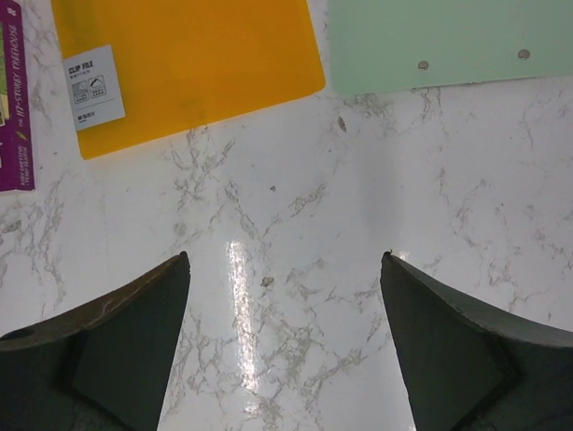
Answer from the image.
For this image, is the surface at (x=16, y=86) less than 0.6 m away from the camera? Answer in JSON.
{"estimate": true}
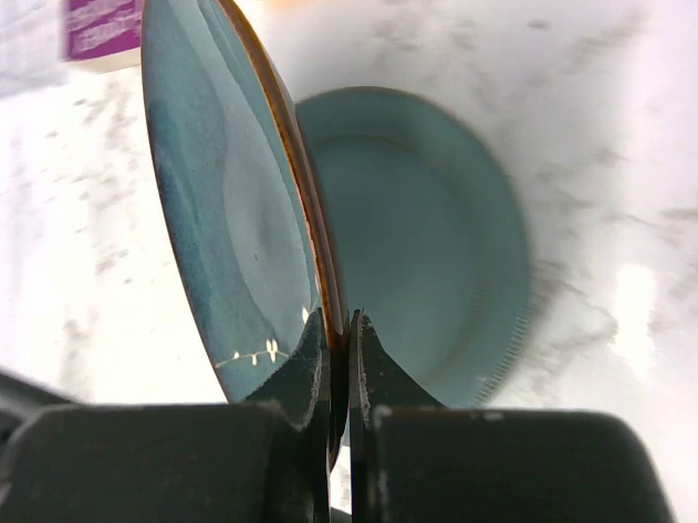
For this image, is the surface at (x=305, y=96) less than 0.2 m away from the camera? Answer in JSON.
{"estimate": false}
